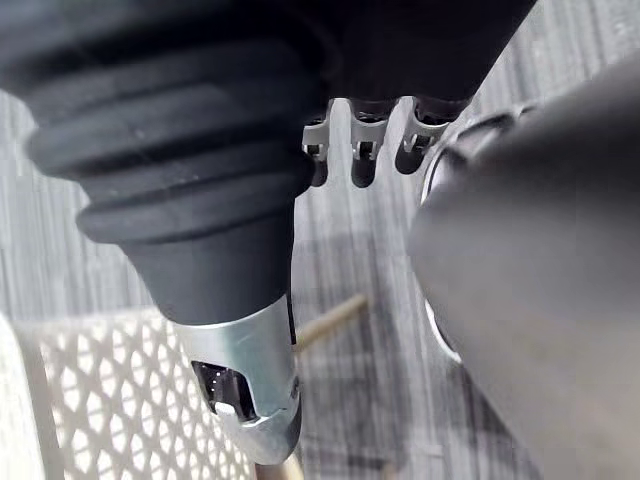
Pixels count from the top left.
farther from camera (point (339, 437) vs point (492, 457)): Point (339, 437)
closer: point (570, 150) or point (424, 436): Point (570, 150)
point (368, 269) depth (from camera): 60.1 centimeters
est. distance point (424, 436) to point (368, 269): 32.3 centimeters
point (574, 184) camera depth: 10.1 centimeters
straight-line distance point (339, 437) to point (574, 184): 67.0 centimeters
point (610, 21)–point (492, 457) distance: 72.5 centimeters
